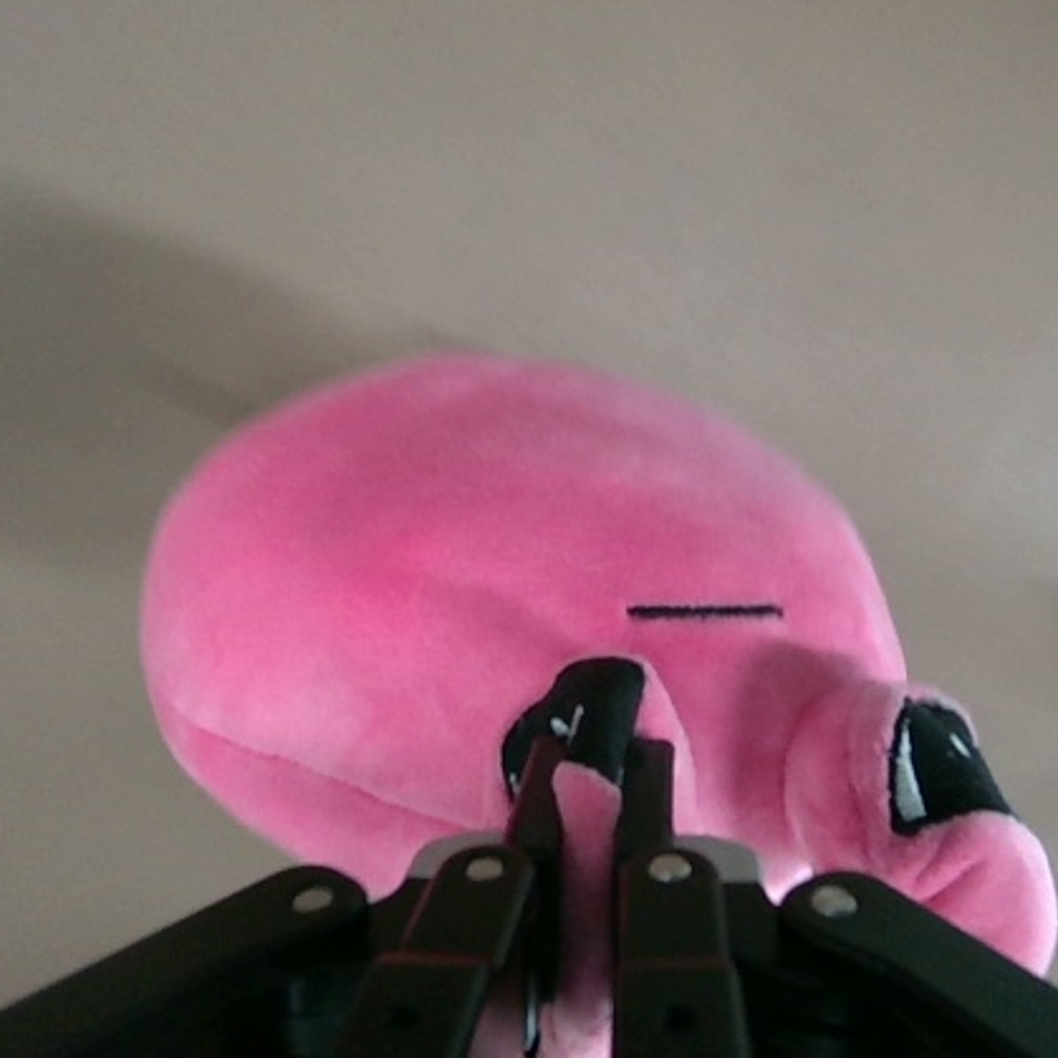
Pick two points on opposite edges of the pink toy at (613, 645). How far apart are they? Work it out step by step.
Real size ≈ 19.2 cm
Endpoints: (148, 591), (903, 680)
Size in the image = √((903 - 148)² + (680 - 591)²) = 760 px
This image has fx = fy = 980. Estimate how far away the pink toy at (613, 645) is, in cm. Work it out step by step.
Depth = focal length × real size / size in the image = 980 × 19.2 / 760 = 24.8 cm
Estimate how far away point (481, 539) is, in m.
0.238
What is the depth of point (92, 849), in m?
0.516
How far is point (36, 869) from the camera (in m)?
0.506
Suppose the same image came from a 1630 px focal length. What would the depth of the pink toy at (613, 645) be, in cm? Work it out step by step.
Depth = focal length × real size / size in the image = 1630 × 19.2 / 760 = 41.2 cm
